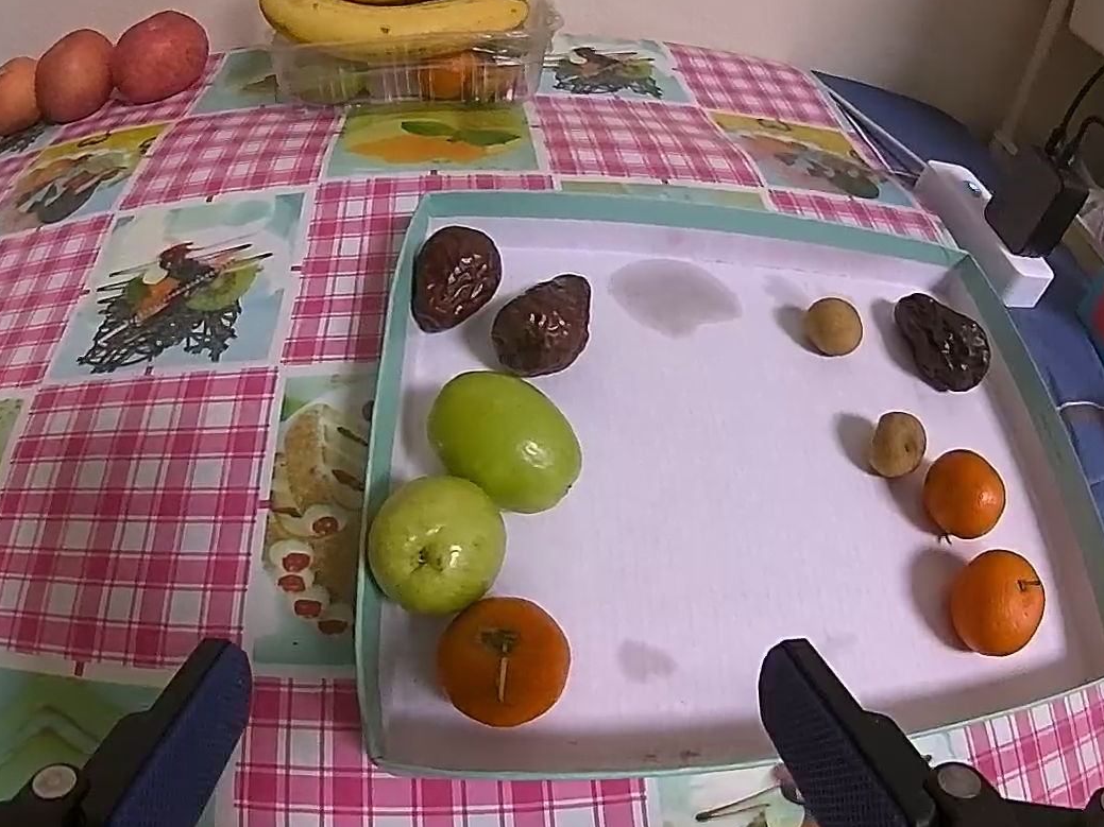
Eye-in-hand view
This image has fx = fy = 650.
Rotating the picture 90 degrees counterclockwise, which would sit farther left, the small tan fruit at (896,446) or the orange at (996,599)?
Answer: the small tan fruit
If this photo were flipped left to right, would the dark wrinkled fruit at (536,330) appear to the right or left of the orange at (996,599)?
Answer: right
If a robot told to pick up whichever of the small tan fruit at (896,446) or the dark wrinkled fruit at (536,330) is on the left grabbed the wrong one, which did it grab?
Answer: the small tan fruit
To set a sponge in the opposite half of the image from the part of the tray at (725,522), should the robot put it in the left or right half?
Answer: left
